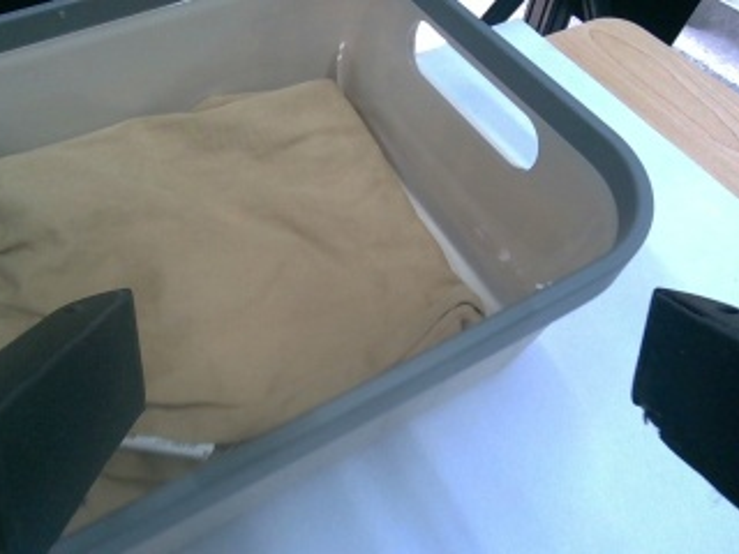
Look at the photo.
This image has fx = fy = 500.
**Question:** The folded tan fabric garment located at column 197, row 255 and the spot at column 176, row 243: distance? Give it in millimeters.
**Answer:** 9

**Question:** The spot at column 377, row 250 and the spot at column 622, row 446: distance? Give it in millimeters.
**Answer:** 120

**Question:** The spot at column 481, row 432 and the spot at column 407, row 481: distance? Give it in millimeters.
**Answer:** 34

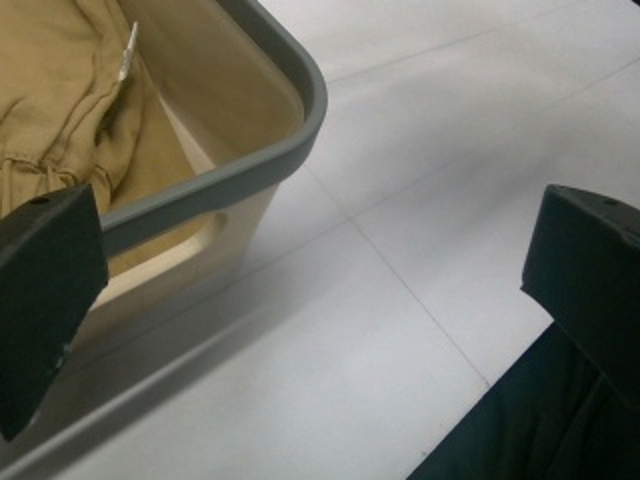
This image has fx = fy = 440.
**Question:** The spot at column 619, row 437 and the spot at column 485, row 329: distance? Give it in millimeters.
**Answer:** 122

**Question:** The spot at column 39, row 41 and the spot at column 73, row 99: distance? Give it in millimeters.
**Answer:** 72

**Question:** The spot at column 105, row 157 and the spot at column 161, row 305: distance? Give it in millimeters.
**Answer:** 66

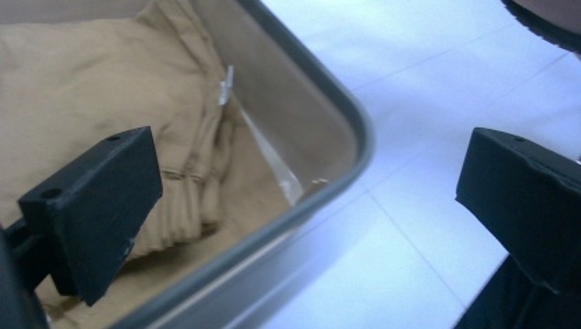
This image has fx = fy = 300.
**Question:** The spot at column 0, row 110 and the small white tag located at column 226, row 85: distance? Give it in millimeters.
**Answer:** 128

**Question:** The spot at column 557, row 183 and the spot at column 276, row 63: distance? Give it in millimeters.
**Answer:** 161

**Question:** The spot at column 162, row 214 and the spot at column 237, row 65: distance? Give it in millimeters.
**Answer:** 130

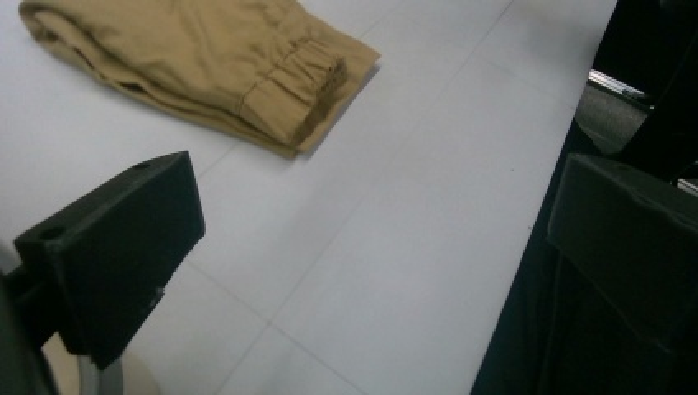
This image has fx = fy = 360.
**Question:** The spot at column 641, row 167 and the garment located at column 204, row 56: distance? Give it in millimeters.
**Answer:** 503

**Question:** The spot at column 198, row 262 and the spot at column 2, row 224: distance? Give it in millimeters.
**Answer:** 105

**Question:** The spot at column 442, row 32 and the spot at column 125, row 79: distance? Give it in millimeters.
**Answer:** 281

